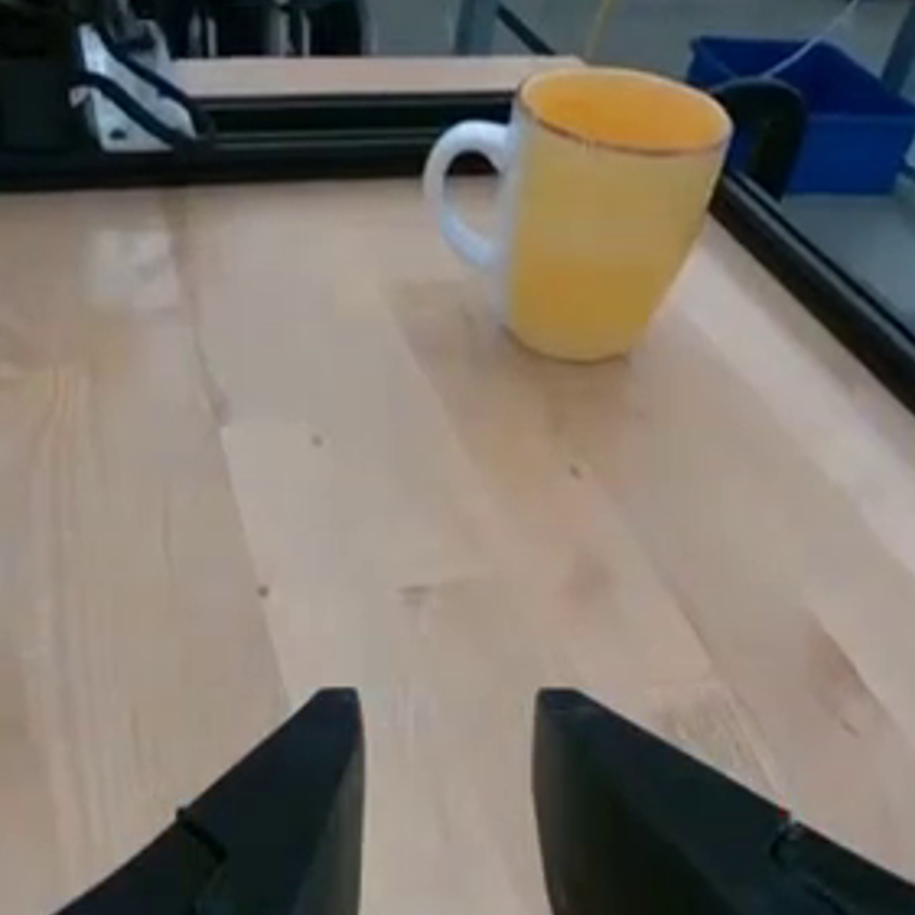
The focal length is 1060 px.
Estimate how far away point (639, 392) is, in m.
0.45
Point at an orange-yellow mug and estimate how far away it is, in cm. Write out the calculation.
Location: (607, 151)
Edge pixels: (502, 318), (624, 74)
Apparent size = √((624 - 502)² + (318 - 74)²) = 273 px
Actual size ≈ 10.8 cm
Distance = focal length × actual size / apparent size = 1060 × 10.8 / 273 = 41.9 cm
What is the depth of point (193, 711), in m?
0.31
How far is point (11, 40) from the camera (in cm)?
49.7
